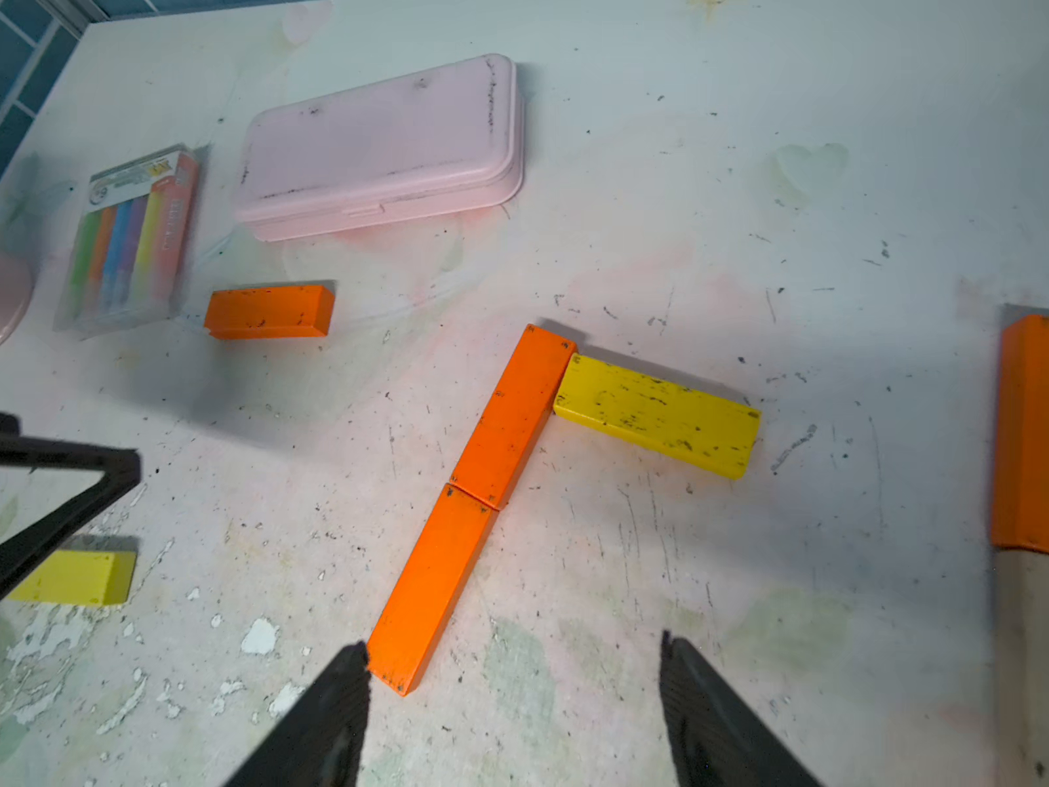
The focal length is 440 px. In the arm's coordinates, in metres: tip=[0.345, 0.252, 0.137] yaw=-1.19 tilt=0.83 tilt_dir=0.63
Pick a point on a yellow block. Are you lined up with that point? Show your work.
Yellow block: pixel (657, 414)
Where the gripper would land if lowered vertically: (573, 615)
Gap right in the image ~ 0.045 m
Gap up in the image ~ 0.083 m
Image right, in the arm's axes = (cos(yaw), sin(yaw)) = (cos(-1.19), sin(-1.19)) = (0.372, -0.928)
Image up, in the arm's axes = (-sin(yaw), cos(yaw)) = (0.928, 0.372)
Move = gap right * image right + gap up * image up = 0.045 * (0.372, -0.928) + 0.083 * (0.928, 0.372) = (0.094, -0.011) m
Goal = tip + move = (0.345, 0.252) + (0.094, -0.011) = (0.439, 0.241) m
Distance to move = sqrt(0.094**2 + (-0.011)**2) = 0.095 m
Lined up (within 0.02 m)? 0.095 >= 0.02, so no
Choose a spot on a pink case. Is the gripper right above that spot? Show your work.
Pink case: pixel (378, 146)
Where the gripper would land if lowered vertically: (573, 615)
Gap right in the image ~ -0.105 m
Gap up in the image ~ 0.251 m
Image right, in the arm's axes = (cos(yaw), sin(yaw)) = (cos(-1.19), sin(-1.19)) = (0.372, -0.928)
Image up, in the arm's axes = (-sin(yaw), cos(yaw)) = (0.928, 0.372)
Move = gap right * image right + gap up * image up = -0.105 * (0.372, -0.928) + 0.251 * (0.928, 0.372) = (0.194, 0.191) m
Goal = tip + move = (0.345, 0.252) + (0.194, 0.191) = (0.539, 0.443) m
Distance to move = sqrt(0.194**2 + 0.191**2) = 0.272 m
Lined up (within 0.02 m)? 0.272 >= 0.02, so no
